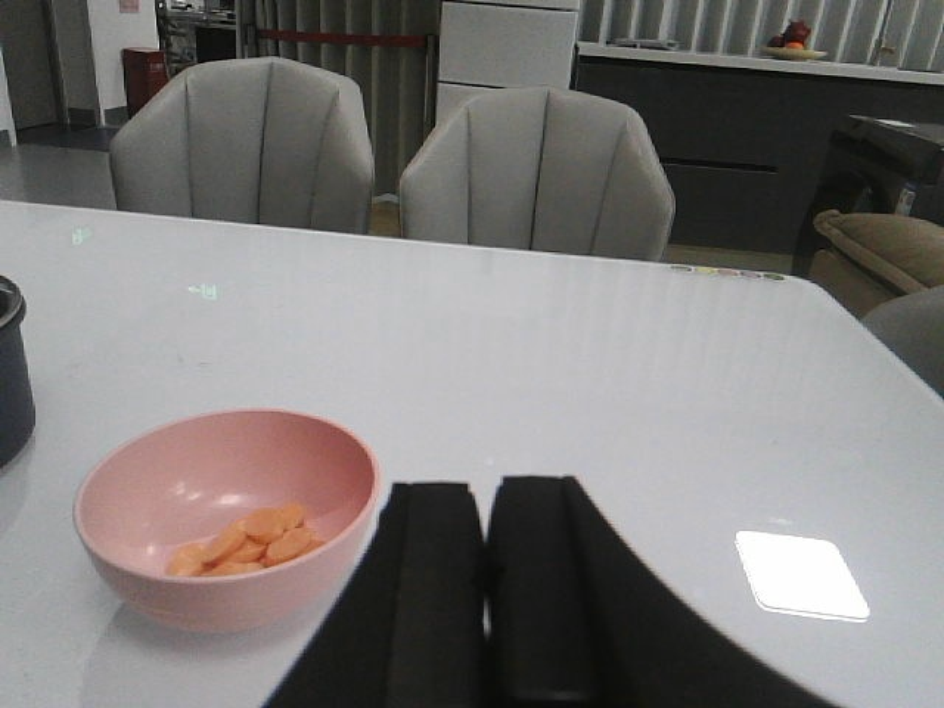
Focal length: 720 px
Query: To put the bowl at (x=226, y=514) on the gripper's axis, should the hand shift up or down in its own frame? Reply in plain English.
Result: In the gripper frame, the vertical direction toward the bowl at (x=226, y=514) is down.
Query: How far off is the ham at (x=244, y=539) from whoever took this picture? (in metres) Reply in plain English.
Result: Looks like 0.366 meters.
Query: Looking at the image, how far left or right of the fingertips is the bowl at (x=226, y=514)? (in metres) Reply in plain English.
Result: About 0.130 meters to the left, I think.
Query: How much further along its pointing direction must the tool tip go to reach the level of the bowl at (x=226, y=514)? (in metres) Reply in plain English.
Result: Something like 0.223 meters.
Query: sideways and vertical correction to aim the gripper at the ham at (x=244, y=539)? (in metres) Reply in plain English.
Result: 0.117 meters to the left and 0.152 meters down, then it's aligned.
